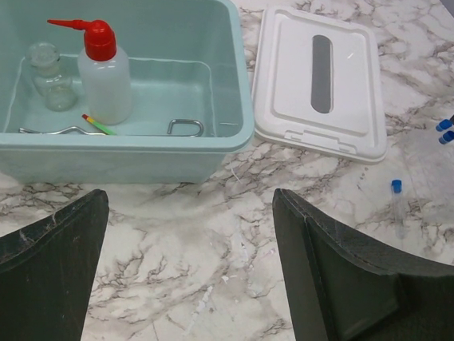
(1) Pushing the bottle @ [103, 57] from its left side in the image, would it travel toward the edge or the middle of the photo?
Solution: the middle
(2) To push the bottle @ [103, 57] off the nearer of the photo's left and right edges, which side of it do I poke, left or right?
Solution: right
